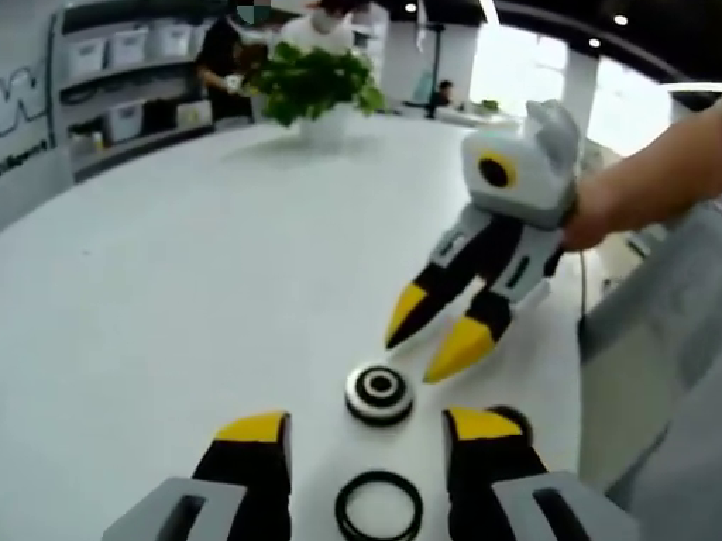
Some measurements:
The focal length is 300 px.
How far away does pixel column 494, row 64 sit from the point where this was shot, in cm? 372.6 cm
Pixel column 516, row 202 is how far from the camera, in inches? 6.8 in
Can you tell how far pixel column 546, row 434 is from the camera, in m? 0.156 m
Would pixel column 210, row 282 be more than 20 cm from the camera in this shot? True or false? True
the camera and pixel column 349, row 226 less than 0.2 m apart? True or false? False
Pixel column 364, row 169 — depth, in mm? 602 mm
